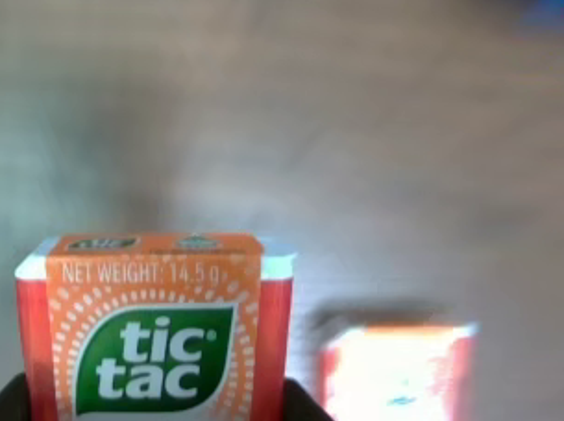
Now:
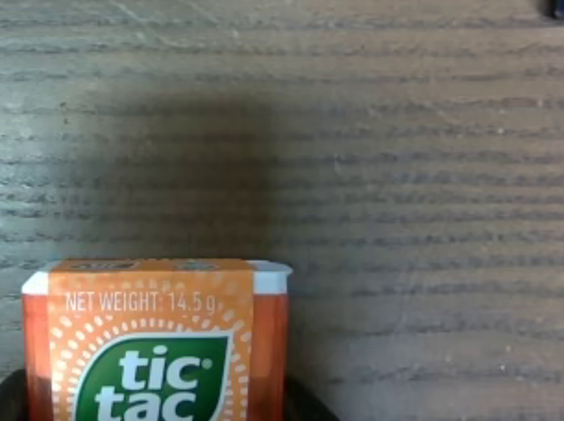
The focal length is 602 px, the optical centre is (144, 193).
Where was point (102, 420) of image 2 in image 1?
moved
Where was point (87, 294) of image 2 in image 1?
moved
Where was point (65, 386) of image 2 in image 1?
moved
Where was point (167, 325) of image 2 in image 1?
moved
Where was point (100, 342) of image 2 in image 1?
moved
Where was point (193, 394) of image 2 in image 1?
moved
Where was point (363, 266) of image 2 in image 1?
out of view
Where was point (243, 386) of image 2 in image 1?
moved
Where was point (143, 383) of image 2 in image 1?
moved
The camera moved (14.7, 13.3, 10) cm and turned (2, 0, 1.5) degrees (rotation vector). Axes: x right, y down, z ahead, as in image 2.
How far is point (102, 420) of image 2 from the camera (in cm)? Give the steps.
Match in image 1: it moved, so can't triangulate
Depth ≈ 7.1 cm
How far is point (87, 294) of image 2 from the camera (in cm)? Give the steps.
Match in image 1: it moved, so can't triangulate
Depth ≈ 7.1 cm
